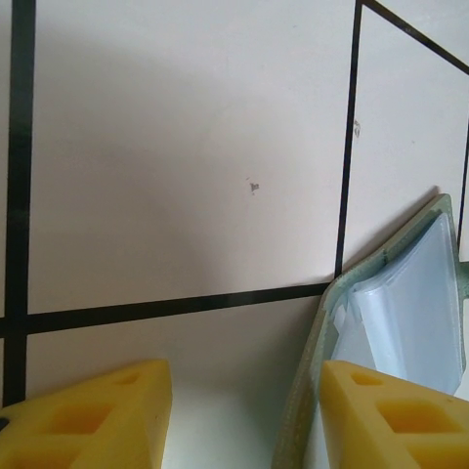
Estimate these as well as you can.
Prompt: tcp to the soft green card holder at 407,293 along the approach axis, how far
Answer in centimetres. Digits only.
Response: 6.5

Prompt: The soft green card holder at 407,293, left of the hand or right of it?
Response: right

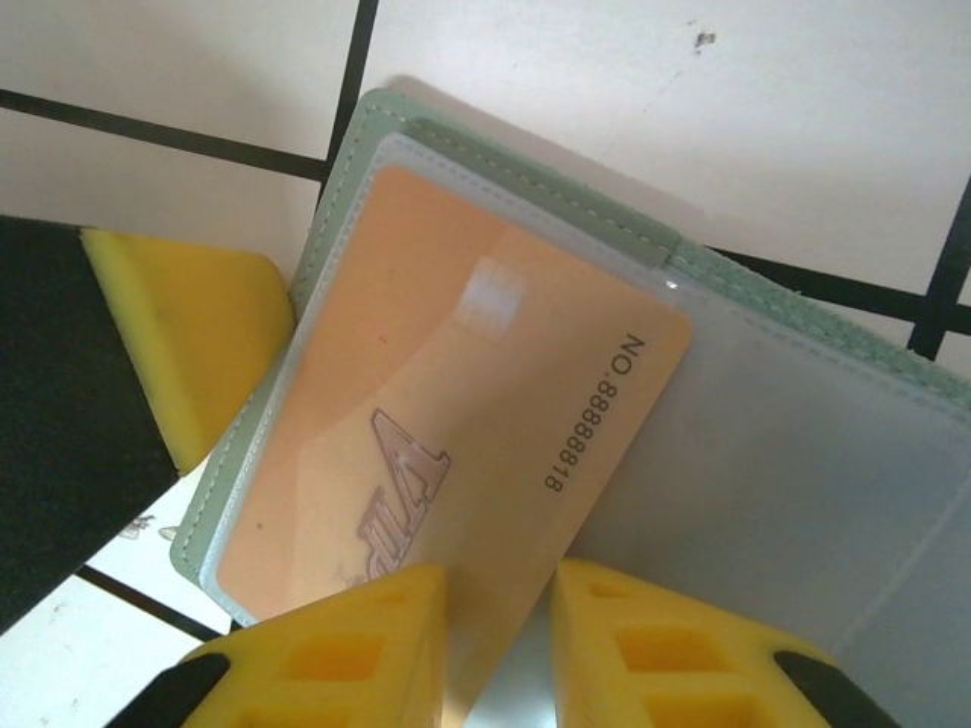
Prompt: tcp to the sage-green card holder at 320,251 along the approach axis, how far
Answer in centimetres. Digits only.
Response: 3.8

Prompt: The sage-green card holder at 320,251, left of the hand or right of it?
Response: left

